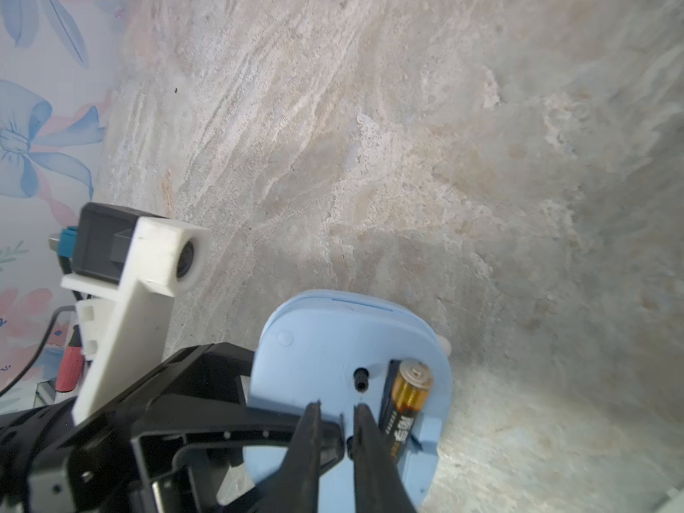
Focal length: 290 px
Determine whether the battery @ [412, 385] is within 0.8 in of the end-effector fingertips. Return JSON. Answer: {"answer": false}
